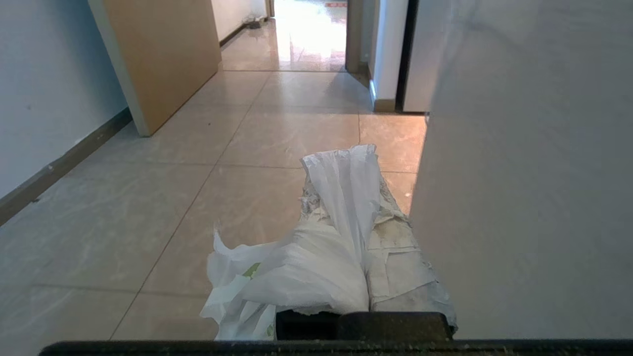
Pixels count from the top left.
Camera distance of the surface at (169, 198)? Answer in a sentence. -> The surface at (169, 198) is at a depth of 1211 mm.
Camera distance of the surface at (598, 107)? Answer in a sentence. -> The surface at (598, 107) is at a depth of 166 mm.
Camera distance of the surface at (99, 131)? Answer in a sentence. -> The surface at (99, 131) is at a depth of 1523 mm.
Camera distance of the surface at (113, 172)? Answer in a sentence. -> The surface at (113, 172) is at a depth of 1354 mm.
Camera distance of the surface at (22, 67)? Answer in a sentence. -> The surface at (22, 67) is at a depth of 1162 mm.
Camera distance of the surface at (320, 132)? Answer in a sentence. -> The surface at (320, 132) is at a depth of 1615 mm.
